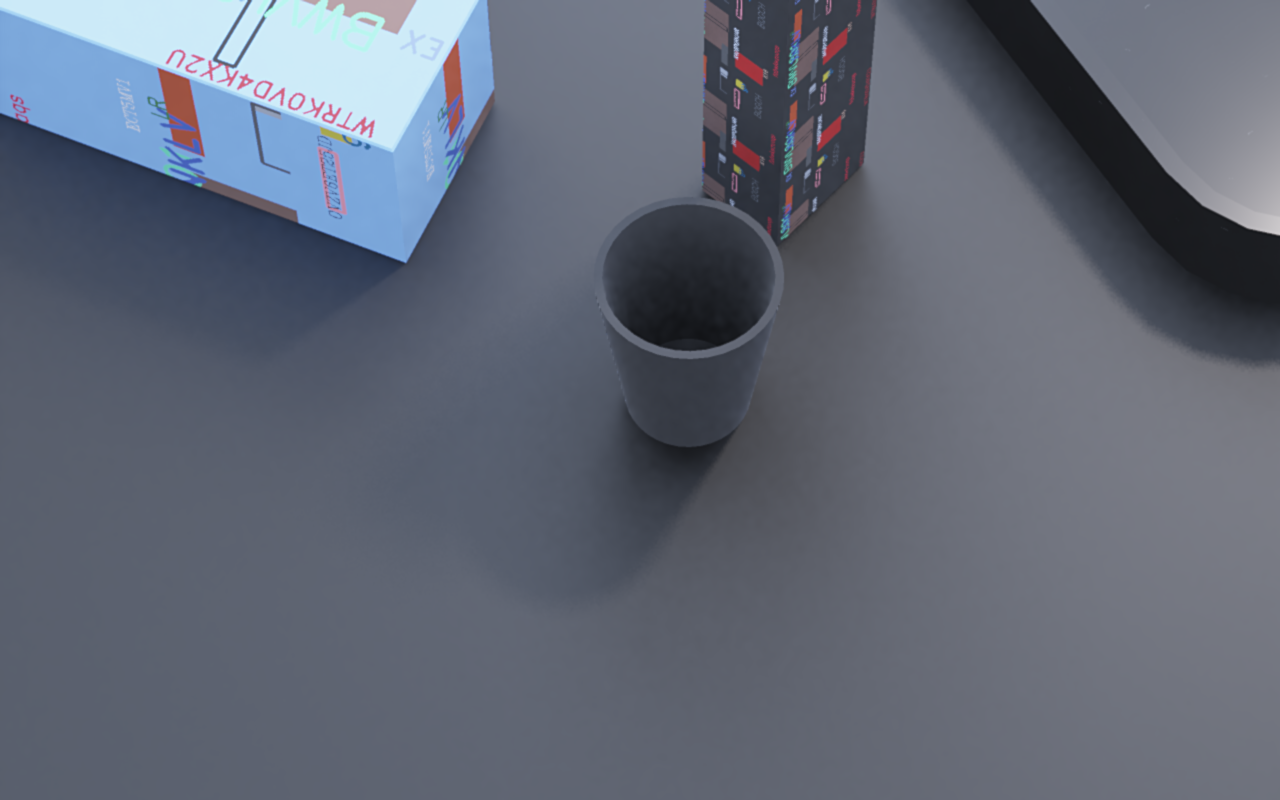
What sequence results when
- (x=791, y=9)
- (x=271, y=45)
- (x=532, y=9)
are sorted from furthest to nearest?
(x=532, y=9) > (x=271, y=45) > (x=791, y=9)

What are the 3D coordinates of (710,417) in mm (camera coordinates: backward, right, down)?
(-1261, 25, 6)

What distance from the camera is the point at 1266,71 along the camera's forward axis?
135.9cm

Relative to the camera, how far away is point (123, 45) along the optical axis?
1282mm

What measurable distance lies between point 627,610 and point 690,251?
128 mm

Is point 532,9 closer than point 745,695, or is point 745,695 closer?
point 745,695

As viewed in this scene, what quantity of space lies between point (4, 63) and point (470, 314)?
0.196m

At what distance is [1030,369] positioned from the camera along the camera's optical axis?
129.8cm

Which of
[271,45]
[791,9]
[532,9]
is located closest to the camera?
[791,9]

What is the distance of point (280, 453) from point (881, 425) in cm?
21.5

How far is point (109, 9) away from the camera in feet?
4.234

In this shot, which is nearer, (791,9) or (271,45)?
(791,9)

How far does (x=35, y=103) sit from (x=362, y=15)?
0.138m

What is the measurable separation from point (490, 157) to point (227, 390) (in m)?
0.137

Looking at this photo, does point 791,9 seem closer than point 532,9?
Yes

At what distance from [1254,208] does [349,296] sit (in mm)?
335

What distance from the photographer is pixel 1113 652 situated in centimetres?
124.1

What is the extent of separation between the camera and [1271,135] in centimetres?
134.5

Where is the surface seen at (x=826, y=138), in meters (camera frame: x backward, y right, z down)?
(-1.297, 0.067, -0.094)

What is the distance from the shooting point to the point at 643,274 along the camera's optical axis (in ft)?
4.146

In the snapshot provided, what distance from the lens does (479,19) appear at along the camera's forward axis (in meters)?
1.302

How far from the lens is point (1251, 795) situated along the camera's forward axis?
1.214 metres

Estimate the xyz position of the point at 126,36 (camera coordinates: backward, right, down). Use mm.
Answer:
(-1284, -183, -130)
